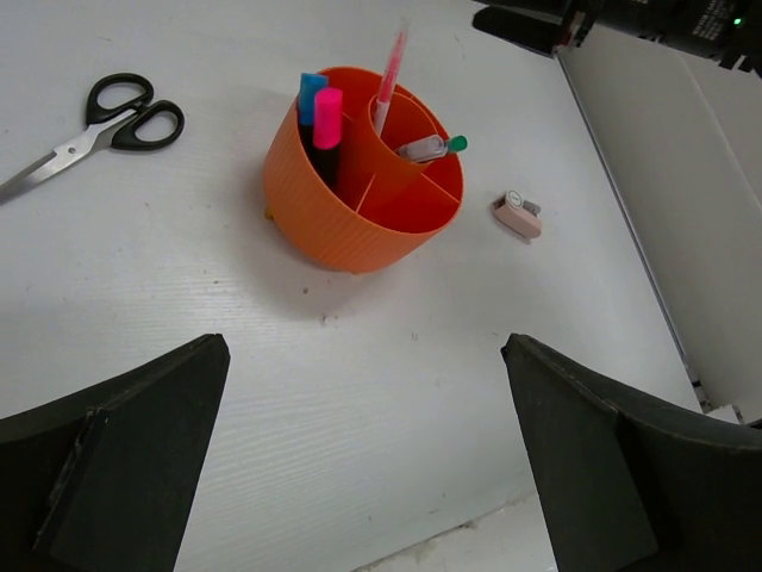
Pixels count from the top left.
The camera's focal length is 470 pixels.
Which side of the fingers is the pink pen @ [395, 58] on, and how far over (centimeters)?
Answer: Close to 1.4 centimeters to the right.
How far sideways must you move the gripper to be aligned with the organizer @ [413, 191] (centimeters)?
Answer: It's 3.1 centimeters to the right.
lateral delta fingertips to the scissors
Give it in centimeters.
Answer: About 19.0 centimeters to the left, I think.
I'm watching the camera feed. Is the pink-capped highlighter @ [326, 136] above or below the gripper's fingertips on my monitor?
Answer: In the photo, the pink-capped highlighter @ [326, 136] is above the gripper's fingertips.
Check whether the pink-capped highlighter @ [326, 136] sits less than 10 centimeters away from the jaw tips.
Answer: No.
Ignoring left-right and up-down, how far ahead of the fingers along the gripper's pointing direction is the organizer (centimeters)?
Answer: That'd be 22.6 centimeters.
